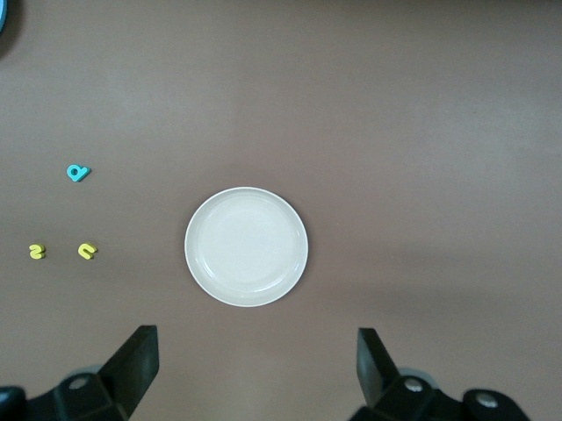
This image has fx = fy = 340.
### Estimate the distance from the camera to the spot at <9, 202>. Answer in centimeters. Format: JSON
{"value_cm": 56.5}

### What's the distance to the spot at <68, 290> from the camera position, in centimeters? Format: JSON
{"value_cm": 58.7}

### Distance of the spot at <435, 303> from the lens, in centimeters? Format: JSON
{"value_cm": 58.0}

